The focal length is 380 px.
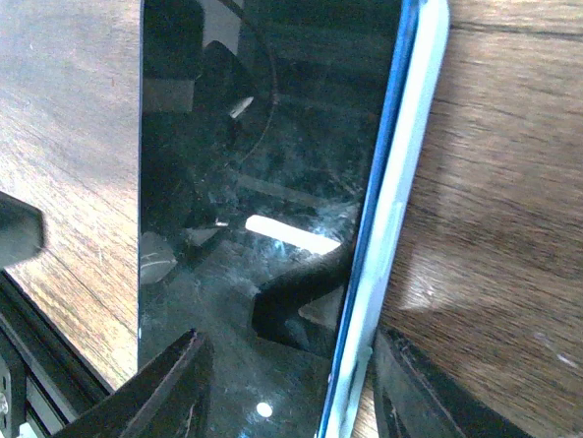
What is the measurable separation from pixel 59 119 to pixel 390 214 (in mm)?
181

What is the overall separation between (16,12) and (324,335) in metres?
0.236

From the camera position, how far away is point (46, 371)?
24.4cm

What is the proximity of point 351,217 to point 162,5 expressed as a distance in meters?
0.077

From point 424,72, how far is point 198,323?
0.093 meters

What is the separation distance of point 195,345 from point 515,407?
70mm

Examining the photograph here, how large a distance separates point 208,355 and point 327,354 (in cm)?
3.0

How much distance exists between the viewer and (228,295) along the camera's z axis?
109mm

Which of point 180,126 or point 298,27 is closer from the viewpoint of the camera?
point 298,27

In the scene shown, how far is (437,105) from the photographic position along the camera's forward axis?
8.2 cm

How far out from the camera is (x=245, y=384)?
4.39 inches

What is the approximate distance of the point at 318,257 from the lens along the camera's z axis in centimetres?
8.9

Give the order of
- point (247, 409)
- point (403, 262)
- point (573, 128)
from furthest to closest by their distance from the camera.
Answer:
1. point (247, 409)
2. point (403, 262)
3. point (573, 128)

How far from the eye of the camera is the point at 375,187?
79 mm

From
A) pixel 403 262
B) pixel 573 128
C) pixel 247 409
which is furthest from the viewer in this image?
pixel 247 409

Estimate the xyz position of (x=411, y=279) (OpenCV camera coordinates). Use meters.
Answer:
(0.028, 0.014, 0.090)

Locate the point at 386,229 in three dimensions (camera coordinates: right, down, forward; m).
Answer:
(0.020, 0.002, 0.082)

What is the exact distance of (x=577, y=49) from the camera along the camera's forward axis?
6.6 cm

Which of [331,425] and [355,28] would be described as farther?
[331,425]

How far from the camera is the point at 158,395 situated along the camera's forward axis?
6.4cm

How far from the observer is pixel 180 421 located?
74 millimetres

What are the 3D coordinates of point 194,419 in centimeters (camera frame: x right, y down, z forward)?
(-2.1, 4.4, 8.3)
